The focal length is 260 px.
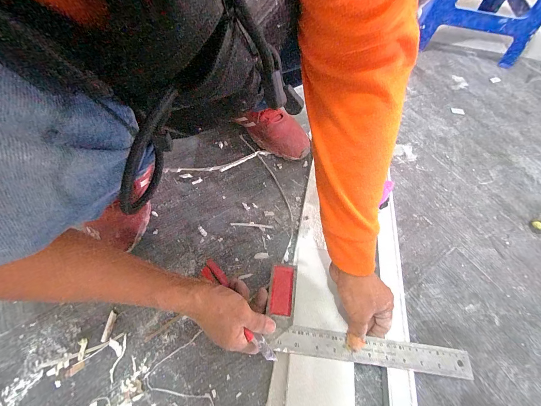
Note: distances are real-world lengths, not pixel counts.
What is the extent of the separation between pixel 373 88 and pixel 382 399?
40.6 centimetres

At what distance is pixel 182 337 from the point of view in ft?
1.257

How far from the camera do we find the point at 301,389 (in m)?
0.346

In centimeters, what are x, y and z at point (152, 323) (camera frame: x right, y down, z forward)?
(-17.9, 18.2, 39.0)

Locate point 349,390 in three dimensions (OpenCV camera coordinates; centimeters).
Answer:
(10.7, 25.3, 34.8)

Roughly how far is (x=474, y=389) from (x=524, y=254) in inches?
10.95

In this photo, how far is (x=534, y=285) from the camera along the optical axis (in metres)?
0.461

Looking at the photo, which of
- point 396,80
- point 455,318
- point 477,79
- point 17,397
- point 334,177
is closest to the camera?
point 396,80

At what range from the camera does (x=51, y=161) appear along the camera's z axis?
0.124 m

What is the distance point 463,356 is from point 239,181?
46.7 centimetres

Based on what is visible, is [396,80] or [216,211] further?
[216,211]

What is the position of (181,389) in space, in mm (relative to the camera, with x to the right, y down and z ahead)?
(-122, 254, 351)

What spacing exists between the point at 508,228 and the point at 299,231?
425 mm

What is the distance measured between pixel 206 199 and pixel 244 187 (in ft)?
0.260

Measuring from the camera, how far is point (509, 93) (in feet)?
2.436

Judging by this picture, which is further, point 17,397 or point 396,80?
point 17,397

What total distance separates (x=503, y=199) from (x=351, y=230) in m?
0.475

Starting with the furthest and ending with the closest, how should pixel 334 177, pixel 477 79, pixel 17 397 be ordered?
pixel 477 79
pixel 17 397
pixel 334 177

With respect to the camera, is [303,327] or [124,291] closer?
[124,291]

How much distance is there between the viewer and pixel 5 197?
115mm

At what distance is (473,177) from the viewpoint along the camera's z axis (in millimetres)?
575

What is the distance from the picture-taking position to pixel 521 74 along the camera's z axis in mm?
781

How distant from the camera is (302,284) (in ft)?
1.346
